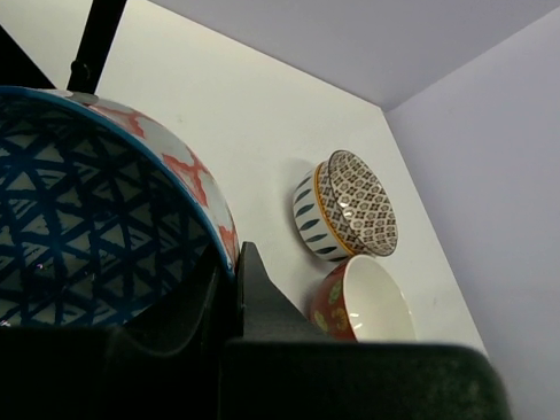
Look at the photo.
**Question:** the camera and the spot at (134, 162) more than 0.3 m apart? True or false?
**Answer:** false

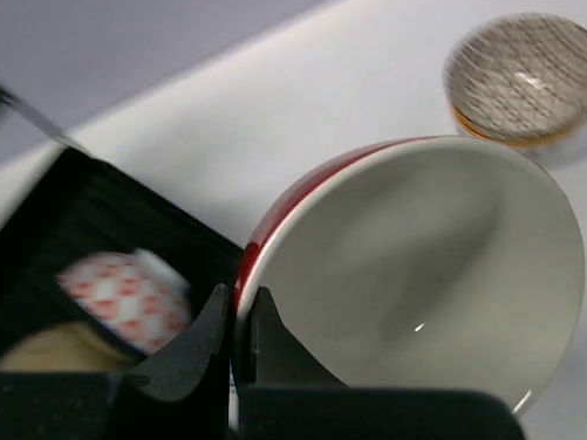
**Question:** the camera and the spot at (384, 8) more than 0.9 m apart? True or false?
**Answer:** false

